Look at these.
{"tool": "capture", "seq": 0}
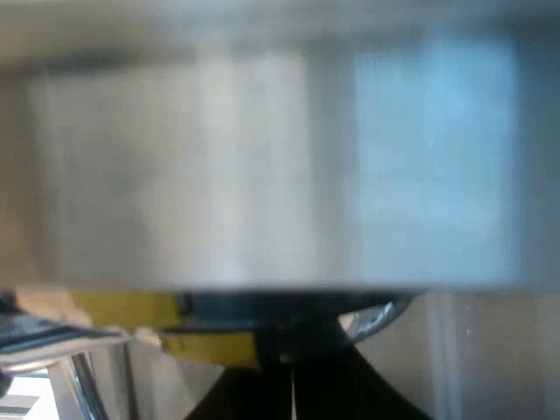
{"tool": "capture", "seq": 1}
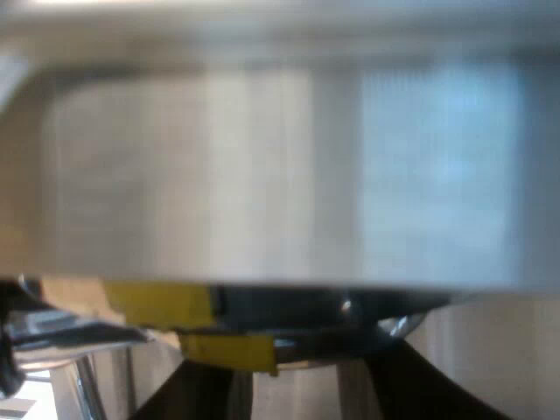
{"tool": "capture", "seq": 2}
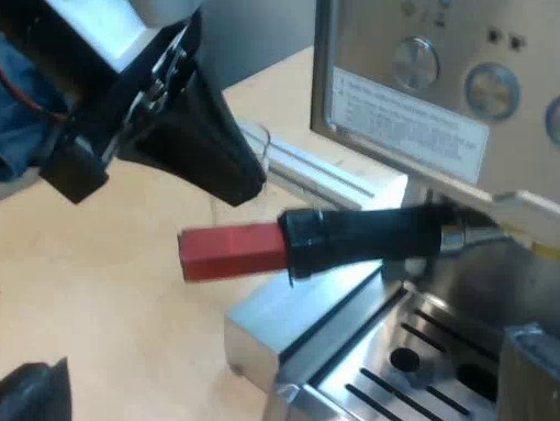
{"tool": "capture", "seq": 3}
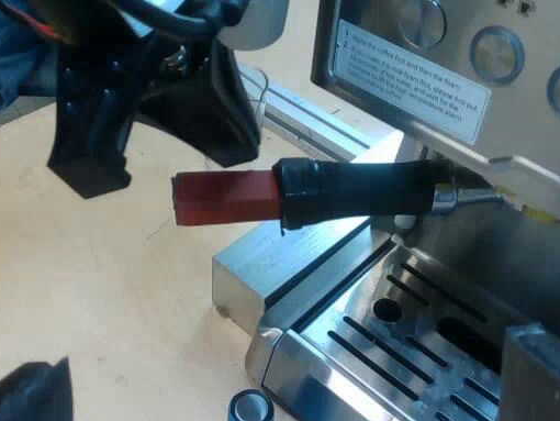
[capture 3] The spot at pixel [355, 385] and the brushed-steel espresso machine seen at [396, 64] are 19.9cm apart.
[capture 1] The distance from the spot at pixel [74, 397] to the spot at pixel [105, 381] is 1.1cm.
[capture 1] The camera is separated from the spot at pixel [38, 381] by 35.5cm.
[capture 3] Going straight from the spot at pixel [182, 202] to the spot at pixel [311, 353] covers 14.6cm.
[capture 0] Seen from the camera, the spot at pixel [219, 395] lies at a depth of 10.1cm.
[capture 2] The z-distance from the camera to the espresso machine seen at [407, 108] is 26.4cm.
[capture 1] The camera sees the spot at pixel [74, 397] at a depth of 18.7cm.
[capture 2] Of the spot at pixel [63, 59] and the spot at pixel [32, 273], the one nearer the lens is the spot at pixel [63, 59].
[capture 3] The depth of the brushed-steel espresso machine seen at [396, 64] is 26.8cm.
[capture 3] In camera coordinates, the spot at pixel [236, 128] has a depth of 29.6cm.
